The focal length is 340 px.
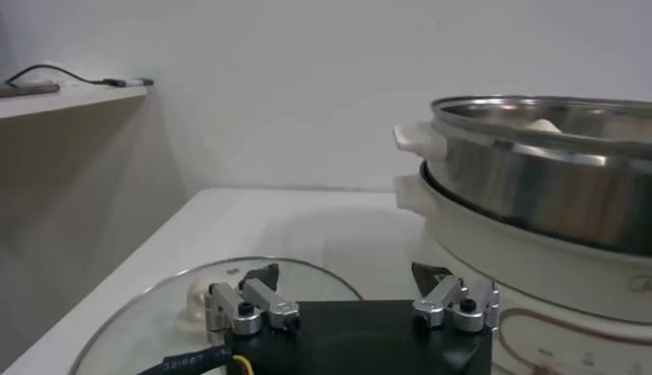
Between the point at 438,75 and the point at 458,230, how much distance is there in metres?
0.407

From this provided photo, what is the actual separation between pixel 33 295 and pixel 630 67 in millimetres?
1417

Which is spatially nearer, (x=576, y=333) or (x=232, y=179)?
(x=576, y=333)

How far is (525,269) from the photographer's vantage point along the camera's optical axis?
0.261 meters

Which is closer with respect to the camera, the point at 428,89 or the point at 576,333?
the point at 576,333

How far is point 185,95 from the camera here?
0.655m

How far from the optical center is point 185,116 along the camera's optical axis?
671 millimetres

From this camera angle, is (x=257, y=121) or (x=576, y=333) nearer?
(x=576, y=333)

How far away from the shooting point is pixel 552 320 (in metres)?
0.259

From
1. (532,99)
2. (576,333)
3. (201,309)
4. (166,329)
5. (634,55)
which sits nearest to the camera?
(576,333)

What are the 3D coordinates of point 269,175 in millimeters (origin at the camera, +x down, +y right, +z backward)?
(-31, -126, -708)

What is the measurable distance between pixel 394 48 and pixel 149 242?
0.526m

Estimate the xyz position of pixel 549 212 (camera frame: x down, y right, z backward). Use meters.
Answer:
(0.015, 0.155, -0.234)

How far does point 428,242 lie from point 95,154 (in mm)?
709

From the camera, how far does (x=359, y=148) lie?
2.219ft

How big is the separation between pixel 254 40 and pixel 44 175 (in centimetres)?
55.9

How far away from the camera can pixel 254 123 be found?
669 millimetres

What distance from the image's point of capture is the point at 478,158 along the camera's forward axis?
26.8cm

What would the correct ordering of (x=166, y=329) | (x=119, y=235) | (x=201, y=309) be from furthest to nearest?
(x=119, y=235) → (x=166, y=329) → (x=201, y=309)

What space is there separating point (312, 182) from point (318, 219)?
0.142 m

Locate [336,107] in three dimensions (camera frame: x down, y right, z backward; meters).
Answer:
(-0.161, 0.014, -0.648)

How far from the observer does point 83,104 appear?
50.0 cm

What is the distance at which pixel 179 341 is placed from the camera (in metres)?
0.331
